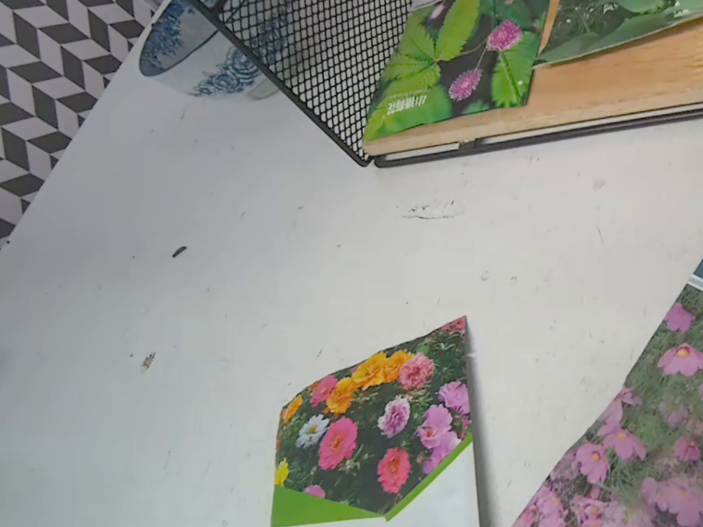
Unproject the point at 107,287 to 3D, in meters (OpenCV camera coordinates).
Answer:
(-0.145, 0.016, 0.433)

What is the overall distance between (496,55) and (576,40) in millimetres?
46

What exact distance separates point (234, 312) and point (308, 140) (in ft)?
0.337

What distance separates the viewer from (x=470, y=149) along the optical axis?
0.260 meters

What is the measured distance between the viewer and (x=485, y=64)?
27.1cm

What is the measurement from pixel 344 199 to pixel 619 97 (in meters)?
0.152

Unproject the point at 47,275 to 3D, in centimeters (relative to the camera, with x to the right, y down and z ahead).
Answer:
(-20.9, 1.0, 51.6)

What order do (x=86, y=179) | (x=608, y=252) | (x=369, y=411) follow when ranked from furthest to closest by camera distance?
(x=86, y=179) → (x=369, y=411) → (x=608, y=252)

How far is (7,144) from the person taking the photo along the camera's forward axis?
734 millimetres

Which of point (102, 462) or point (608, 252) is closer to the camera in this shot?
point (608, 252)

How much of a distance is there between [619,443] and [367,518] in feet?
0.323

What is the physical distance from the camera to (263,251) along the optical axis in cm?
33.6

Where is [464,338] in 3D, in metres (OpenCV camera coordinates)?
(0.044, 0.028, 0.217)

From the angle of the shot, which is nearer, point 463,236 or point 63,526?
point 463,236

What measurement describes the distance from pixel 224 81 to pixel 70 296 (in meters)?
0.171

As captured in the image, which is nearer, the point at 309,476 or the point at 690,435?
the point at 690,435

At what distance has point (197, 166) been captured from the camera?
441 mm

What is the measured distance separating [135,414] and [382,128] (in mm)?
189

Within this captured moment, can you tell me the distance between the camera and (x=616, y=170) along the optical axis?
0.202 m

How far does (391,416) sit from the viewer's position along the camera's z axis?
0.732 ft

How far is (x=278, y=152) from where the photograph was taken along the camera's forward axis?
376 mm

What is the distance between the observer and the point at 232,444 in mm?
280

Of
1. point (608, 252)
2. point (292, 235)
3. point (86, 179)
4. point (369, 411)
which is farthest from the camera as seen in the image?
point (86, 179)
